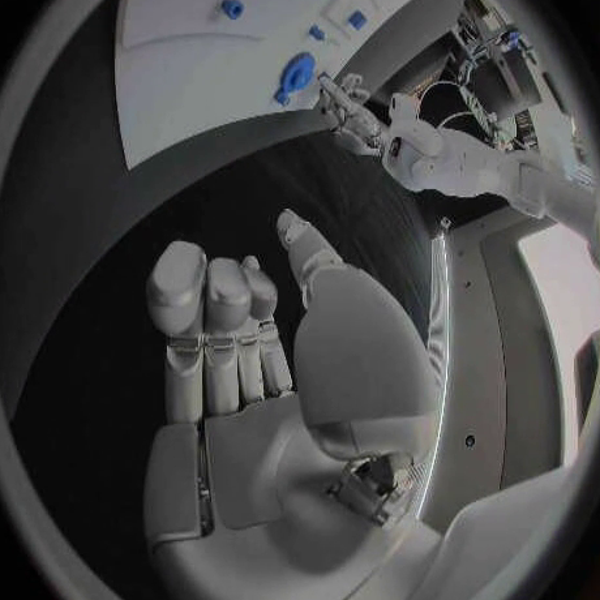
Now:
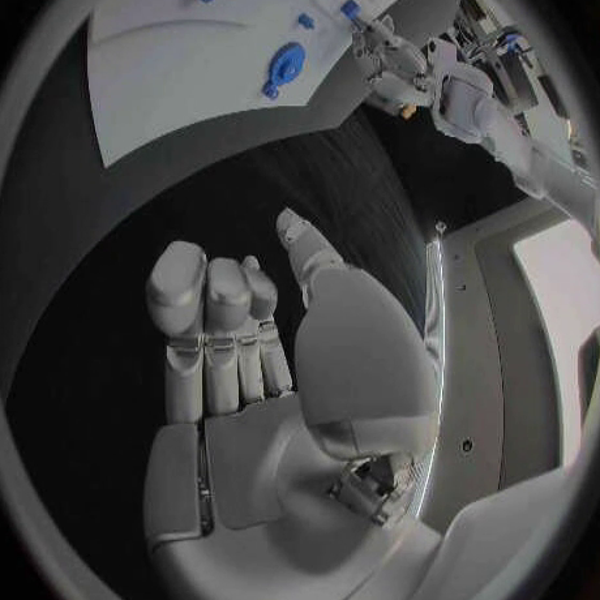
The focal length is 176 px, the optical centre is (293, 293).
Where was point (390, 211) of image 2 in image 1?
[395, 208]
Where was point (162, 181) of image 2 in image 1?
[180, 182]
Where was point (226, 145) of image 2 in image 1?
[239, 147]
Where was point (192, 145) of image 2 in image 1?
[209, 148]
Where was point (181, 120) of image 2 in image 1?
[202, 125]
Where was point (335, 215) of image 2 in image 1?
[341, 212]
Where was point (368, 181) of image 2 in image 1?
[373, 178]
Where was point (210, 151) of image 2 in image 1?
[225, 153]
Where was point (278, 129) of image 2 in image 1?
[287, 131]
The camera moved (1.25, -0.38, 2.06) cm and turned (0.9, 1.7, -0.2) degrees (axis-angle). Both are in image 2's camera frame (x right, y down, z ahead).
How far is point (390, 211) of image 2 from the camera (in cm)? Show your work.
Same point in image 1: (395, 208)
Lens distortion: too large to triangulate
Depth ≈ 167.1 cm
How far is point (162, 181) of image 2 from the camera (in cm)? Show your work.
Same point in image 1: (180, 182)
Lens distortion: too large to triangulate
Depth ≈ 20.5 cm
